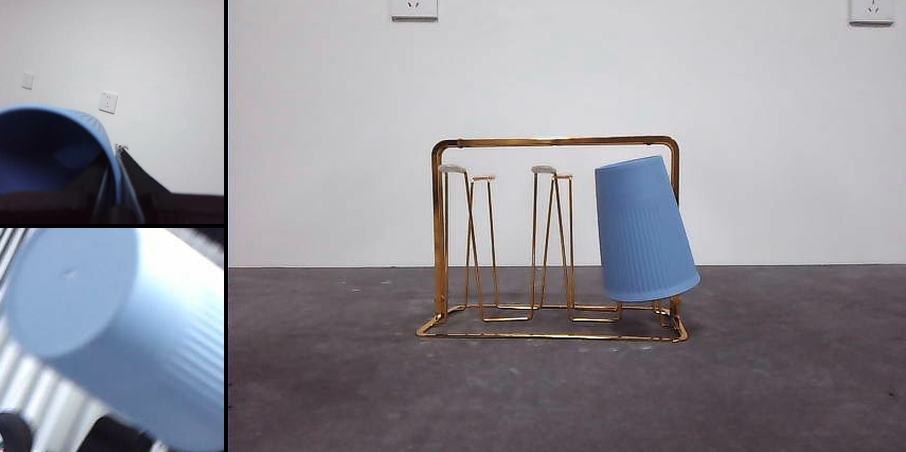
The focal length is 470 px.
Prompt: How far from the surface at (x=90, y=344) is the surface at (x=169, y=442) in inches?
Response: Best guess: 2 inches.

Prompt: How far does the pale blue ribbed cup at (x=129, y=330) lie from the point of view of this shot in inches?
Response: I'd estimate 5 inches.

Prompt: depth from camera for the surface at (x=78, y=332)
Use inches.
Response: It's roughly 6 inches from the lens.

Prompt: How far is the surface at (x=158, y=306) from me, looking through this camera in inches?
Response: Somewhere near 6 inches.

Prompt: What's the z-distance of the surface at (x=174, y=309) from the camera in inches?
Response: Estimated at 6 inches.

